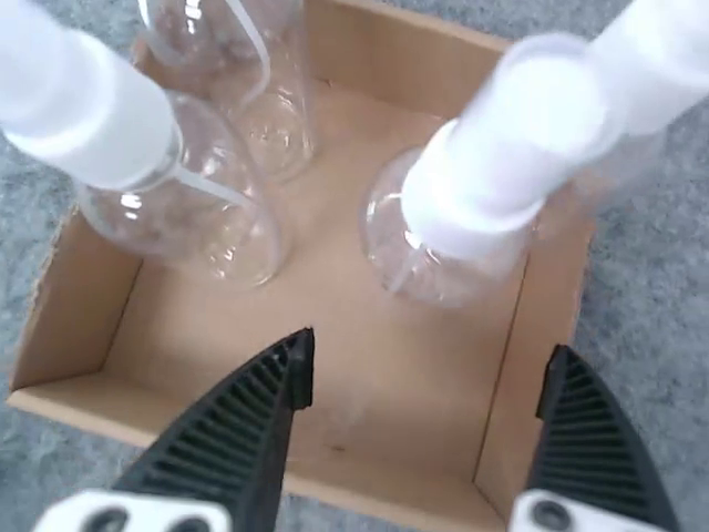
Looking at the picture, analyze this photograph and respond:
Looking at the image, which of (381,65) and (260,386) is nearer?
(260,386)

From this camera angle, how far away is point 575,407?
101 mm

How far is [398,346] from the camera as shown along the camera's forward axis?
20.7cm

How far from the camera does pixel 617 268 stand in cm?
21.9

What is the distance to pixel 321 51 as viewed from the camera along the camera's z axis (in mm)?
204

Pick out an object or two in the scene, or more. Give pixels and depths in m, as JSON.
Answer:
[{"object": "cardboard box", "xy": [548, 299], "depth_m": 0.181}]

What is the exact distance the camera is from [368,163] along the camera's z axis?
0.221 metres

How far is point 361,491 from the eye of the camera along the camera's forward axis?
0.148m

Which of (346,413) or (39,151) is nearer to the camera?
(39,151)

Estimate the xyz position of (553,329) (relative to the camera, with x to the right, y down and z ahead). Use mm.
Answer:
(64, 21, 169)

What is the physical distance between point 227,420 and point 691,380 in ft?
0.656

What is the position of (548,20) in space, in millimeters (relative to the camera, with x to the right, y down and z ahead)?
(88, -118, 240)

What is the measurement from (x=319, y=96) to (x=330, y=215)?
55 millimetres

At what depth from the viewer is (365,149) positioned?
0.222 m

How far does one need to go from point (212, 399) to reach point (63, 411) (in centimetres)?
7.0

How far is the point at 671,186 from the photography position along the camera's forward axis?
0.745 feet

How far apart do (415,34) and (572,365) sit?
0.127m
